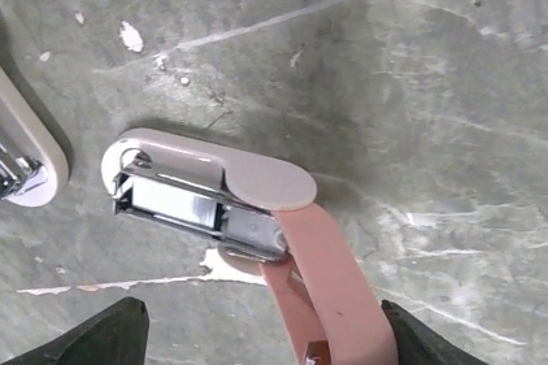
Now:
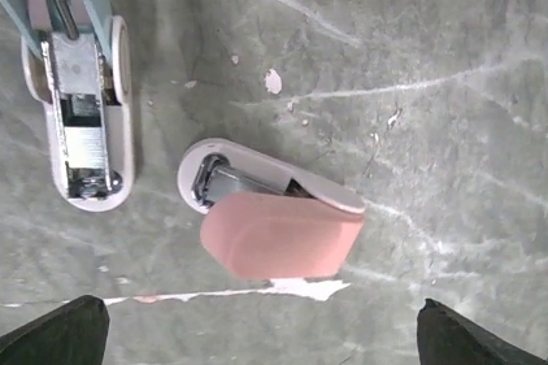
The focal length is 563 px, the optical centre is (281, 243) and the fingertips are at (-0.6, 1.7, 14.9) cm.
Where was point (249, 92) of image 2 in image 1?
[109, 55]
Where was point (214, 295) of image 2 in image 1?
[154, 283]
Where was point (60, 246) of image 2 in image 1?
out of view
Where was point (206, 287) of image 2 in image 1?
[143, 275]
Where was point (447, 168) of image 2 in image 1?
[392, 114]
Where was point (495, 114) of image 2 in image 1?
[448, 29]
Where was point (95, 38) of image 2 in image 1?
out of view
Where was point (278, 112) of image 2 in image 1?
[149, 73]
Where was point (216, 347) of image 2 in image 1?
[174, 335]
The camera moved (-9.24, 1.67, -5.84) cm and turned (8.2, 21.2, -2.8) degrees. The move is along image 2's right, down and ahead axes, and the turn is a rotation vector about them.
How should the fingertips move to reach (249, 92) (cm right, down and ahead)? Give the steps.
In image 1: (109, 55)
Lens distortion: small
With the camera's turn undone = (109, 55) rotated by (-8.2, -21.2, 2.8) degrees = (-137, 98)
Shift in x = -137 − 249 = -386 px
Pixels from centre = -137 − 281 = -418 px
Depth = (focal length × move right − pixels from centre × move ahead) / shift = (563 × (-9.24) − (-418) × (-5.84)) / (-386) = (-5202.12 − 2441.12) / (-386) = -7643.24 / (-386) = 19.8 cm
Right of the camera = (x − centre x) × depth / focal length = (249 − 281) × 19.8 / 563 = -1.1 cm
Down from the camera = (y − centre y) × depth / focal length = (92 − 243) × 19.8 / 563 = -5.3 cm
Offset = (right, down, depth) − fingertips = (-1.1, -5.3, 19.8) − (-0.6, 1.7, 14.9) = (-0.5, -7.0, 4.9) cm
Between the fingers? no
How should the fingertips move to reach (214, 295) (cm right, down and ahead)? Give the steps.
In image 1: (154, 283)
Lens distortion: small
With the camera's turn undone = (154, 283) rotated by (-8.2, -21.2, 2.8) degrees = (-109, 368)
Shift in x = -109 − 214 = -323 px
Pixels from centre = -109 − 281 = -390 px
Depth = (focal length × move right − pixels from centre × move ahead) / shift = (563 × (-9.24) − (-390) × (-5.84)) / (-323) = (-5202.12 − 2277.6) / (-323) = -7479.72 / (-323) = 23.2 cm
Right of the camera = (x − centre x) × depth / focal length = (214 − 281) × 23.2 / 563 = -2.8 cm
Down from the camera = (y − centre y) × depth / focal length = (295 − 243) × 23.2 / 563 = 2.1 cm
Offset = (right, down, depth) − fingertips = (-2.8, 2.1, 23.2) − (-0.6, 1.7, 14.9) = (-2.2, 0.4, 8.3) cm
Between the fingers? no
